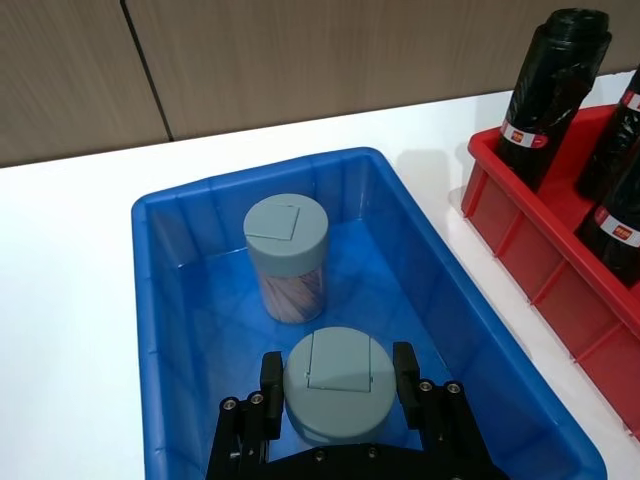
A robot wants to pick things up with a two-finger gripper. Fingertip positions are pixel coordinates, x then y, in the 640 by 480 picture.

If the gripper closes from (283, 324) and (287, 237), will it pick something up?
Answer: No

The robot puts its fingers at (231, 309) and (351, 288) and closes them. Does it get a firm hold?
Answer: No

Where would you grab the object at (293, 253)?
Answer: [[233, 258], [344, 249]]

